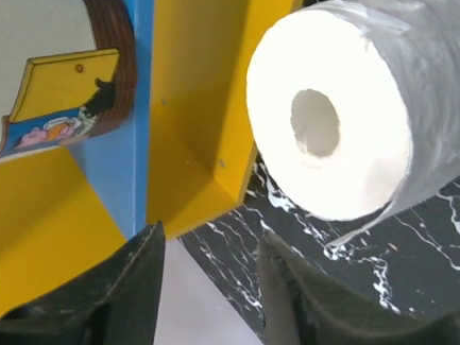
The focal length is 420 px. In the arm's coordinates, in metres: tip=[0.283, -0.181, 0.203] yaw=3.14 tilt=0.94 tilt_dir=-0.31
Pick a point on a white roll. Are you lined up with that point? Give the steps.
White roll: at (381, 100)
Going straight down, the gripper lands at: (365, 150)
Gap right in the picture ≈ 0.002 m
Gap up in the picture ≈ 0.027 m
Picture right, in the arm's axes = (cos(yaw), sin(yaw)) = (cos(3.14), sin(3.14)) = (-1.000, 0.002)
Picture up, in the arm's axes = (-sin(yaw), cos(yaw)) = (-0.002, -1.000)
Move = gap right × picture right + gap up × picture up = 0.002 × (-1.000, 0.002) + 0.027 × (-0.002, -1.000) = (-0.002, -0.027) m
Goal = tip + move = (0.283, -0.181) + (-0.002, -0.027) = (0.281, -0.208) m
Length of the move = √((-0.002)² + (-0.027)²) = 0.027 m
Lined up (within 0.02 m)? 0.027 ≥ 0.02, so no
